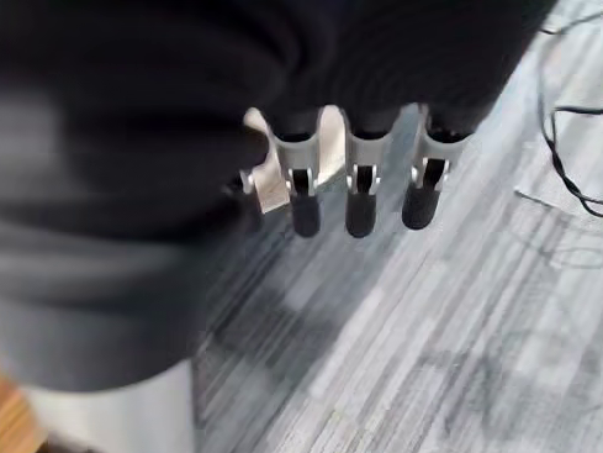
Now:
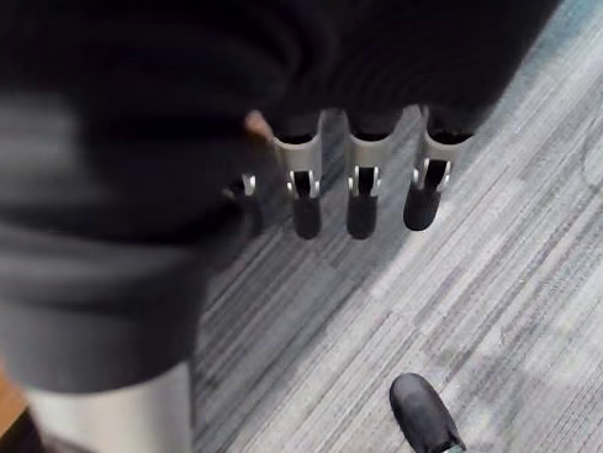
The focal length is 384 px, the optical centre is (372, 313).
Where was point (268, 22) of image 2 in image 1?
on the gripper
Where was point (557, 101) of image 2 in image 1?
on the gripper
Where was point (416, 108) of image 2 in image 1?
on the gripper
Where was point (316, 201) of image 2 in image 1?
on the gripper
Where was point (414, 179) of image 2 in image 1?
on the gripper
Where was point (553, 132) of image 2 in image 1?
on the gripper
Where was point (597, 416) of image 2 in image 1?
on the gripper
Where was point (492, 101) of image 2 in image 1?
on the gripper
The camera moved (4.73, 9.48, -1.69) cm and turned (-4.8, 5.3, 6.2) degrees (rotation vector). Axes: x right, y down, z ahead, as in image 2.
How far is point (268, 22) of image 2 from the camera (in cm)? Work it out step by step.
In image 1: it moves with the camera, so can't triangulate
Estimated depth ≈ 6.3 cm
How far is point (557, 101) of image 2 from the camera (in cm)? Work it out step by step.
In image 1: it moves with the camera, so can't triangulate
Estimated depth ≈ 4.9 cm
